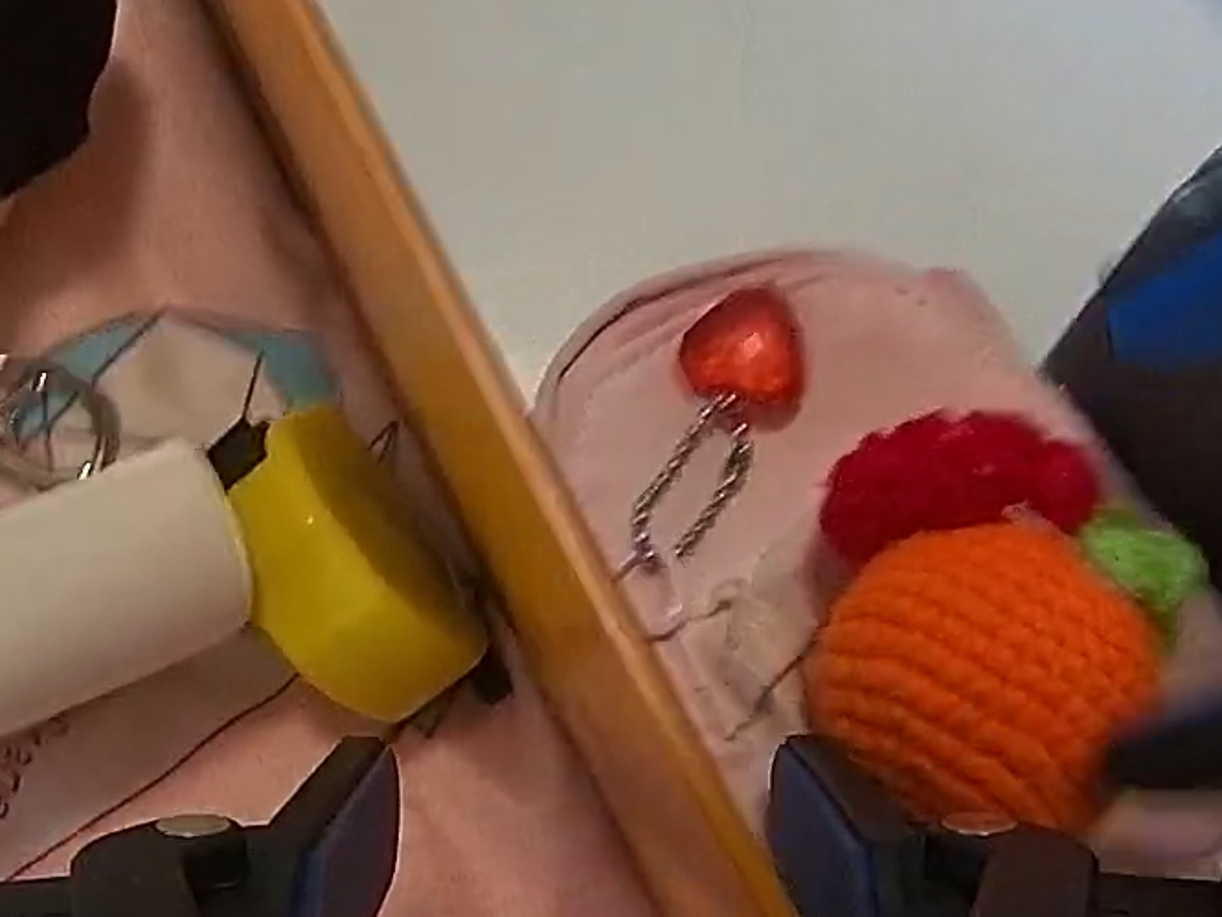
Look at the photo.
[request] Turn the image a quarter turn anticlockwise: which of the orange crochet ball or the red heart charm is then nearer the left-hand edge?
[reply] The red heart charm.
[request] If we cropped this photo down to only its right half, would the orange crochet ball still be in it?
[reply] Yes.
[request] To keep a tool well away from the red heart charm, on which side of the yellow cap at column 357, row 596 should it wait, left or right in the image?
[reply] Left.
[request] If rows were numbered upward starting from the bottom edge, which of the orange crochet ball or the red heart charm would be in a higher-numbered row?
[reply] The red heart charm.
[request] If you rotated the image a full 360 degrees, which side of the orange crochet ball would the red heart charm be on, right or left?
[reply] Left.
